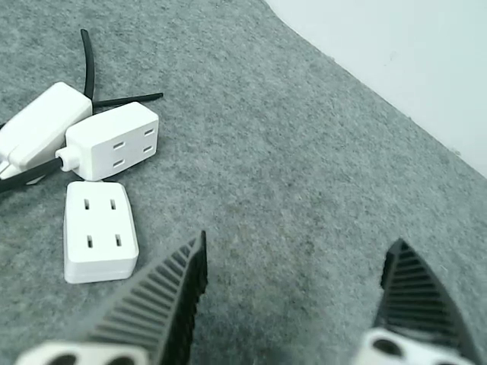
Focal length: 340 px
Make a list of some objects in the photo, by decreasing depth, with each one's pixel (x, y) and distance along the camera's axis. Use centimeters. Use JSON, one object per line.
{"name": "black cable", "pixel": [149, 97], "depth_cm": 23.9}
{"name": "black cable", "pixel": [89, 86], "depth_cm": 21.2}
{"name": "white power strip", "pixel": [101, 146], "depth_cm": 16.9}
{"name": "black cable", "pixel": [48, 167], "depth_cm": 16.2}
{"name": "white power strip", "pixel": [30, 139], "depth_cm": 15.8}
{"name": "white power strip", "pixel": [100, 242], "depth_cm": 14.9}

